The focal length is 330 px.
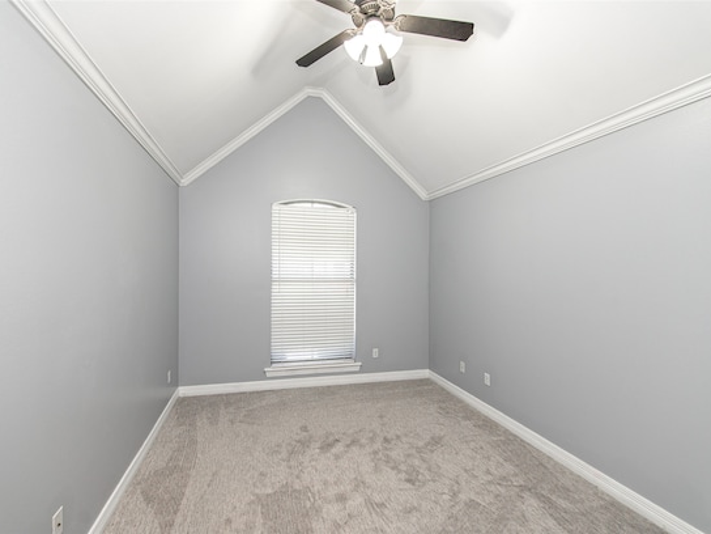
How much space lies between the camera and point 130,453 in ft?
6.78

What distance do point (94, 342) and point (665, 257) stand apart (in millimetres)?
3087

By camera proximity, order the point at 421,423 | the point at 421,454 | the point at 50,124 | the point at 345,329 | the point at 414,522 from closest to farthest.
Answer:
the point at 50,124 < the point at 414,522 < the point at 421,454 < the point at 421,423 < the point at 345,329

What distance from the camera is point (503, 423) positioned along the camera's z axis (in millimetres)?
3064

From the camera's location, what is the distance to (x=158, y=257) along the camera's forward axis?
2741mm

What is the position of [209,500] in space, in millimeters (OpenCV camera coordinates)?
(-873, 1389, 1928)

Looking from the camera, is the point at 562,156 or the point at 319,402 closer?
the point at 562,156

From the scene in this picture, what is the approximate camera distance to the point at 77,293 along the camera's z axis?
1453 millimetres

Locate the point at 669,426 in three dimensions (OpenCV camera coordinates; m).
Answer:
(1.70, 0.87, 1.94)

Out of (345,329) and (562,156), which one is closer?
(562,156)

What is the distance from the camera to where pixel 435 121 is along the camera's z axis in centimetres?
315

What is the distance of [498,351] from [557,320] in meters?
0.71

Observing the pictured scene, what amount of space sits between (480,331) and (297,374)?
6.78ft

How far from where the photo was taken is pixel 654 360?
2019 millimetres

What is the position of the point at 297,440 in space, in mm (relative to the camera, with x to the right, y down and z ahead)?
(-481, 1405, 2675)

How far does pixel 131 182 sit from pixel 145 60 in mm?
771

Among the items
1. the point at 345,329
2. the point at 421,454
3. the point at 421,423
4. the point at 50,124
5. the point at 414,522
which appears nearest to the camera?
the point at 50,124

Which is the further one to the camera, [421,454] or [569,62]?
[421,454]

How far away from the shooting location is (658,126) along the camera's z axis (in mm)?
2008

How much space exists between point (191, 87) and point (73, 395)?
1940 mm

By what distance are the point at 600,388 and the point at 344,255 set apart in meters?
2.65

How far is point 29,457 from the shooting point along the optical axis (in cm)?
113

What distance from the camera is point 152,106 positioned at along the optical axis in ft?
6.69
